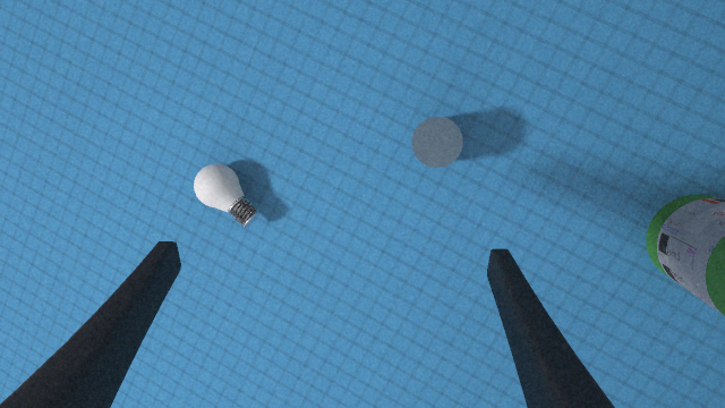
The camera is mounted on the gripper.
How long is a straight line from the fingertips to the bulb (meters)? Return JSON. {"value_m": 0.139}
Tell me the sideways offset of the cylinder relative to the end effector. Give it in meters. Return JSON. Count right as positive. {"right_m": 0.046}
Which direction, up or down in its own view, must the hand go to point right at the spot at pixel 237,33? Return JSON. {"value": "up"}
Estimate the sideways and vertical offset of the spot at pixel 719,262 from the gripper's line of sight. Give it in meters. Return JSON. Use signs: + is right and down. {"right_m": 0.148, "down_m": 0.016}
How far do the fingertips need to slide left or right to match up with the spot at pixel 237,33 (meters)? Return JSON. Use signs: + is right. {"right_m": -0.068}
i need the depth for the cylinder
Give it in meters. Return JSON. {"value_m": 0.238}
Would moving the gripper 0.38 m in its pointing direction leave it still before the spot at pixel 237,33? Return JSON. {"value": false}
